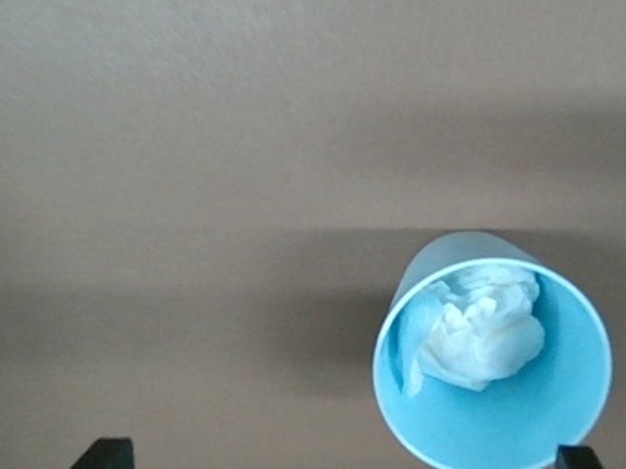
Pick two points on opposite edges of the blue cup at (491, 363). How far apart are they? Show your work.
Actual size ≈ 8.3 cm
Edge pixels: (389, 313), (598, 417)
Size in pixels = √((598 - 389)² + (417 - 313)²) = 233 px
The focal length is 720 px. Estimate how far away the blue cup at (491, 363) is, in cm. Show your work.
Distance = focal length × actual size / size in pixels = 720 × 8.3 / 233 = 25.6 cm
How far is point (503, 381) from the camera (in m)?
0.286
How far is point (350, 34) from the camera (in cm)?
28.4
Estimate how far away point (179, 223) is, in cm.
30.0
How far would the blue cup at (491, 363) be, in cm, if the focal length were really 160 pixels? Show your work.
Distance = focal length × actual size / size in pixels = 160 × 8.3 / 233 = 5.7 cm
